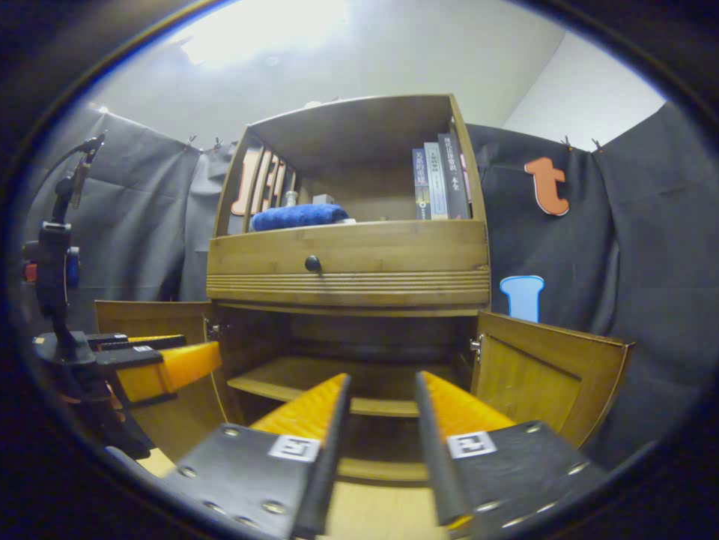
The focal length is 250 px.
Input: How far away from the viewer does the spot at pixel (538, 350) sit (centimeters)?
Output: 16.2 centimetres.
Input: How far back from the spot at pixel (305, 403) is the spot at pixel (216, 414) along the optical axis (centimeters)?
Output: 27.4 centimetres.
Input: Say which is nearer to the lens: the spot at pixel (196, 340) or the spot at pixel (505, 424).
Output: The spot at pixel (505, 424).
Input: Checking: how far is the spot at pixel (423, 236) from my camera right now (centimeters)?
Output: 34.8 centimetres.
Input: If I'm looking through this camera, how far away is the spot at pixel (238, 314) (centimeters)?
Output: 50.4 centimetres.
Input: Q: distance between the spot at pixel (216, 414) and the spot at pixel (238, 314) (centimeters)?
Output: 28.3 centimetres.
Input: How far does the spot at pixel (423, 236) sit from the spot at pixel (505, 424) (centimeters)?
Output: 31.2 centimetres.
